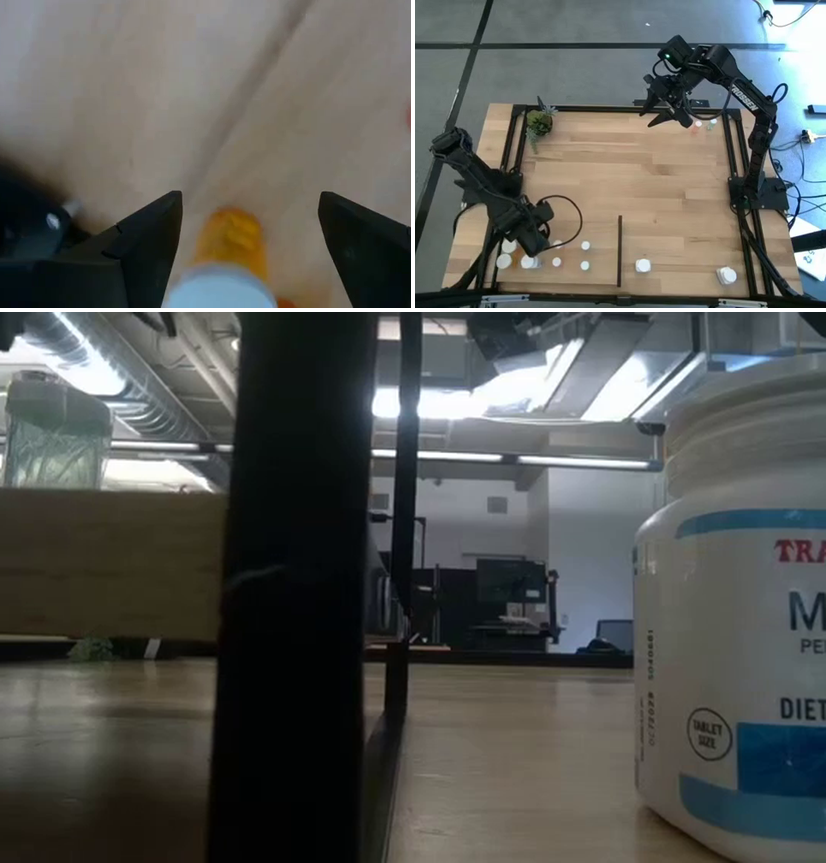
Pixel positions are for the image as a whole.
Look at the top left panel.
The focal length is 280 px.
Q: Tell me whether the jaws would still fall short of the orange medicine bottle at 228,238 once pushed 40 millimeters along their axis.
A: no
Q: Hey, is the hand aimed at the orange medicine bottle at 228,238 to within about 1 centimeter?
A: no
